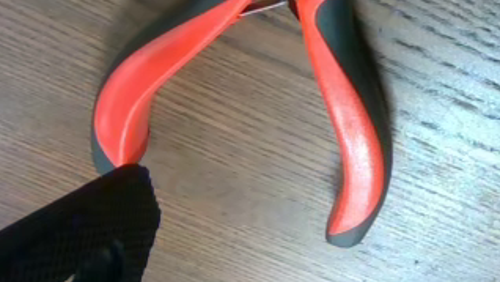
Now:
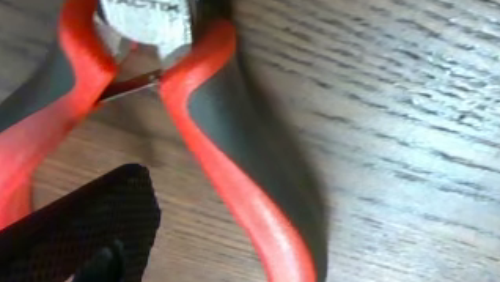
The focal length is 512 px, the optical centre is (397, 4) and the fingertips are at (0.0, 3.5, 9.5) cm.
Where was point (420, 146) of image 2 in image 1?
[477, 75]
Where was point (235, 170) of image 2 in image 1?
[340, 74]
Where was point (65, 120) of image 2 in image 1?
[215, 26]
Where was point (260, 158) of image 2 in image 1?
[357, 68]
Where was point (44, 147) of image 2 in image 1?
[189, 53]
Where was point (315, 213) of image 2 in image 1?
[385, 133]
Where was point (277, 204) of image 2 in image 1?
[366, 110]
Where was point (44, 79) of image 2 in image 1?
out of view
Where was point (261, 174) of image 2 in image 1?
[357, 82]
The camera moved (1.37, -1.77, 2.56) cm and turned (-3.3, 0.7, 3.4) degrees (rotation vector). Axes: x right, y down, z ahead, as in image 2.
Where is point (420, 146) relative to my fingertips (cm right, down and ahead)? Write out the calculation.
In image 1: (477, 75)
Lens distortion: small
Corrected for the turn = (477, 75) rotated by (3.3, -0.7, -3.4) degrees = (473, 40)
Disparity in y = 40 − 146 = -106 px
Pixels from centre = 40 − 4 = 36 px
Depth = (focal length × move down − pixels from centre × move ahead) / disparity = (512 × (-1.77) − 36 × 2.56) / (-106) = (-906.24 − 92.16) / (-106) = -998.4 / (-106) = 9.4 cm
Right of the camera = (x − centre x) × depth / focal length = (420 − 397) × 9.4 / 512 = 0.4 cm
Down from the camera = (y − centre y) × depth / focal length = (146 − 4) × 9.4 / 512 = 2.6 cm
From the fingertips = (right, down, depth) − fingertips = (0.4, 2.6, 9.4) − (0.0, 3.5, 9.5) = (0.4, -0.9, -0.1) cm
Between the fingers? yes
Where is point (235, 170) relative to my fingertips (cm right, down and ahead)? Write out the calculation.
In image 1: (340, 74)
Lens distortion: small
Corrected for the turn = (340, 74) rotated by (3.3, -0.7, -3.4) degrees = (337, 48)
Disparity in y = 48 − 170 = -122 px
Pixels from centre = 48 − 4 = 44 px
Depth = (focal length × move down − pixels from centre × move ahead) / disparity = (512 × (-1.77) − 44 × 2.56) / (-122) = (-906.24 − 112.64) / (-122) = -1018.88 / (-122) = 8.4 cm
Right of the camera = (x − centre x) × depth / focal length = (235 − 397) × 8.4 / 512 = -2.7 cm
Down from the camera = (y − centre y) × depth / focal length = (170 − 4) × 8.4 / 512 = 2.7 cm
From the fingertips = (right, down, depth) − fingertips = (-2.7, 2.7, 8.4) − (0.0, 3.5, 9.5) = (-2.7, -0.8, -1.1) cm
Between the fingers? maybe
